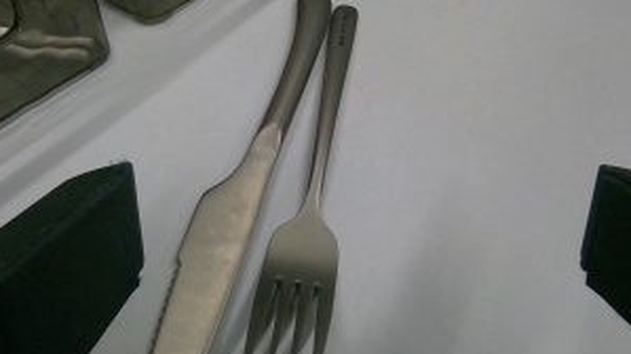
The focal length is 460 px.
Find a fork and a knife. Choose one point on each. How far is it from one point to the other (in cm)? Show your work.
Fork: at (296, 277), depth: about 14.4 cm
Knife: at (220, 230), depth: about 15.2 cm
Offset across the image: about 2.9 cm
Depth offset = 15.2 - 14.4 = 0.8 cm
Total distance = sqrt(offset across the image^2 + depth offset^2) = sqrt(2.9^2 + 0.8^2) = 3.0 cm
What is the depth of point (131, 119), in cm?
18.3
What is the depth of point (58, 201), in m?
0.074
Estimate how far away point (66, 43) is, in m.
0.181
